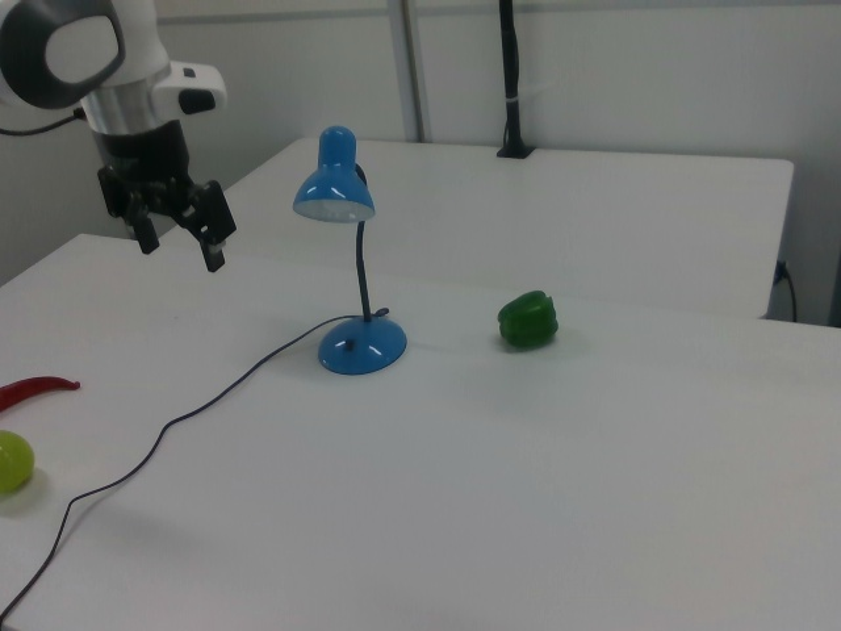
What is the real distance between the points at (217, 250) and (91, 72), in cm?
23.6
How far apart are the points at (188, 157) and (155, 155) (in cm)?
4.4
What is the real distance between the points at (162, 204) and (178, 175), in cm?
3.8
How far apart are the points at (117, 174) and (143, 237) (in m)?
0.109
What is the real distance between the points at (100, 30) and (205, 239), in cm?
23.5
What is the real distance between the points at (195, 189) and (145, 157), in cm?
5.6
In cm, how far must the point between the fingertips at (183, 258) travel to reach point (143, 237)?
4.9
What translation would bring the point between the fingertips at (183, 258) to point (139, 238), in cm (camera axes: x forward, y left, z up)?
-0.4, 4.6, 2.1
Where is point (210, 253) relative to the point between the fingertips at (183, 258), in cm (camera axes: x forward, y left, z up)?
-4.0, -4.1, 0.3
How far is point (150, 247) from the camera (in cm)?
88.6
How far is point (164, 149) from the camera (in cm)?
76.2
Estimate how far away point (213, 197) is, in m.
0.791
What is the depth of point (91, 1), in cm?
63.4
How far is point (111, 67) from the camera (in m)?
0.666
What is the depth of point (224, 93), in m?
0.752
